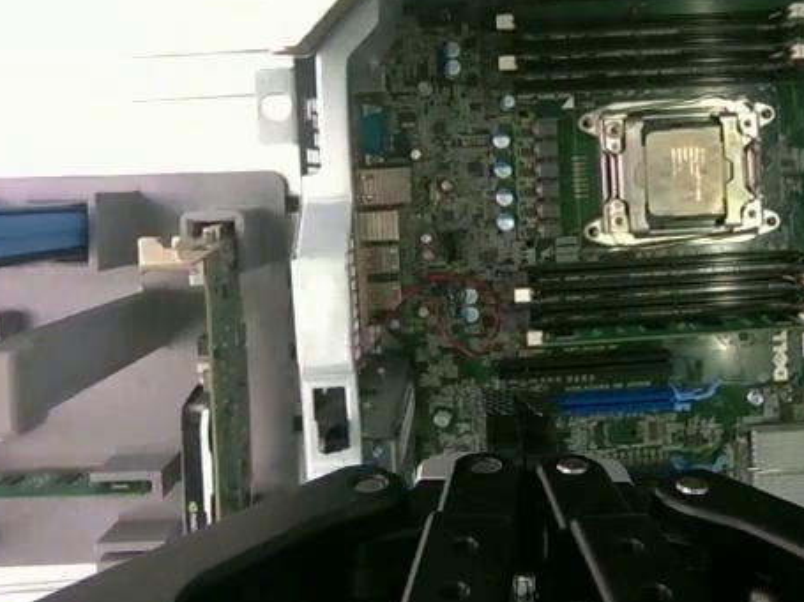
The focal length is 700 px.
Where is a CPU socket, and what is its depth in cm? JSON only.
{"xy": [681, 156], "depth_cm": 35.2}
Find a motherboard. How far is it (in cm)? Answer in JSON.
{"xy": [617, 191], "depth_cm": 35.4}
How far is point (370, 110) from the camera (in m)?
0.35
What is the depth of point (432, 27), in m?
0.35
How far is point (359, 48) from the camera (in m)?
0.22
